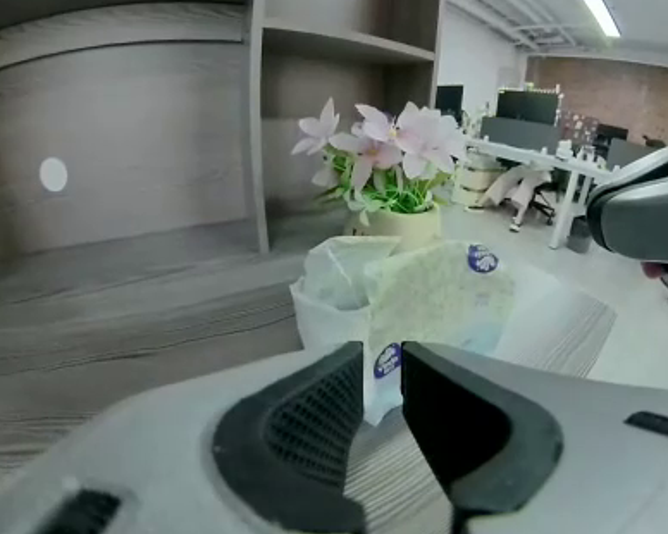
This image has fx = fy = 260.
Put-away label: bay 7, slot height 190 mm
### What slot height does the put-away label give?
The label gives a slot height of 190 mm.

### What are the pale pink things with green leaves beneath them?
Flowers in a pot

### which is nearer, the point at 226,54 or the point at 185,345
the point at 185,345

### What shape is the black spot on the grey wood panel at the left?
It's round, but white rather than black.

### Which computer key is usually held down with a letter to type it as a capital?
The Shift key

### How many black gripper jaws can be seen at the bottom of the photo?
There are two black gripper jaws.

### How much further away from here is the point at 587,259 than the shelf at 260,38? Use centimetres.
134.6cm

